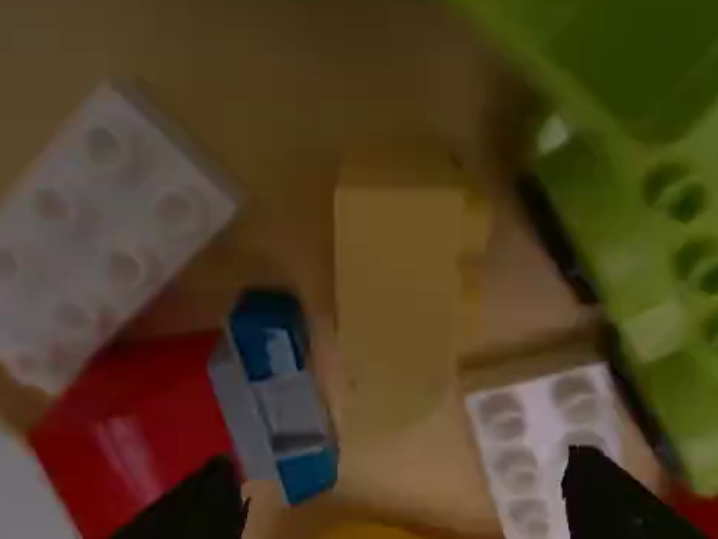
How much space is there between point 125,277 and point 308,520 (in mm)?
81

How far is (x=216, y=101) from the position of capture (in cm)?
11.3

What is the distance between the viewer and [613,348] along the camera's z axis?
117mm

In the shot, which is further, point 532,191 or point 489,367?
point 489,367

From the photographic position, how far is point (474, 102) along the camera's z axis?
4.32 inches

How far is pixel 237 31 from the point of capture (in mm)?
108

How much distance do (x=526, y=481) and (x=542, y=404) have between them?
22 millimetres

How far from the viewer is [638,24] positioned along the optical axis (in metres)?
0.076

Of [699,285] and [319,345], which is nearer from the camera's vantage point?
[699,285]

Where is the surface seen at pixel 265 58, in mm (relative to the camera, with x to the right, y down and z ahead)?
(-17, -39, 109)

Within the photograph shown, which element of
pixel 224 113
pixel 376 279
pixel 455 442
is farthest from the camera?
pixel 455 442

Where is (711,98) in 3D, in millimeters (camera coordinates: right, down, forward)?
(41, -20, 64)

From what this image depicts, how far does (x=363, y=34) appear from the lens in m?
0.107

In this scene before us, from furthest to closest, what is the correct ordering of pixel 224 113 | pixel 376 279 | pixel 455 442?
pixel 455 442, pixel 224 113, pixel 376 279

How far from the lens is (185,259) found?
11.9 centimetres

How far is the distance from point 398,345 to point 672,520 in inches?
1.88

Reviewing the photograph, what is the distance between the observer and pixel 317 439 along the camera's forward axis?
0.129 meters

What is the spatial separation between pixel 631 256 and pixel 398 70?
0.054 m

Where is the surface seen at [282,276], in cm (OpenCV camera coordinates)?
(-1.6, 0.1, 12.7)

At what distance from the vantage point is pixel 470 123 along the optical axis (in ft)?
0.365

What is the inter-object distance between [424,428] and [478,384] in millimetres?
21

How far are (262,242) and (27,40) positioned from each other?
5.6 cm
